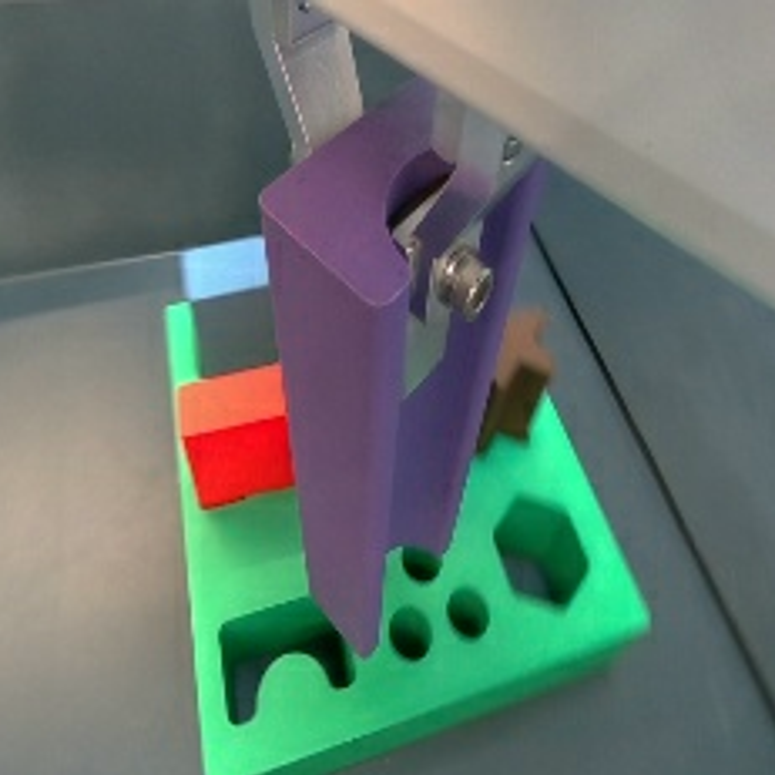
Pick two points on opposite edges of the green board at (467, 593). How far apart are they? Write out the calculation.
Real size ≈ 23.2 cm
Opposite edges: (193, 629), (629, 573)
Size in pixels = √((629 − 193)² + (629 − 573)²) = 440 px
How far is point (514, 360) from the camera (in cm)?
27.9
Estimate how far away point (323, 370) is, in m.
0.131
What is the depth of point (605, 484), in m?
0.368
